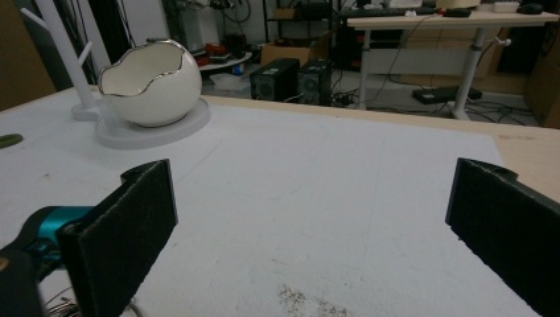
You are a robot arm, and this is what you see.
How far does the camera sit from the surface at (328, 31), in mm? Around 2713 millimeters.
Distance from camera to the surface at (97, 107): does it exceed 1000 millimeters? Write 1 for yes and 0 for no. 0
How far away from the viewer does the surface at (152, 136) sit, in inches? About 15.0 inches from the camera.
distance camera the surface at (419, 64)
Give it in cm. Maybe 170.4 centimeters.
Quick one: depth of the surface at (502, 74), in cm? Approximately 198.0 centimeters.
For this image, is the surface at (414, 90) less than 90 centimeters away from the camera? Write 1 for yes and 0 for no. 0
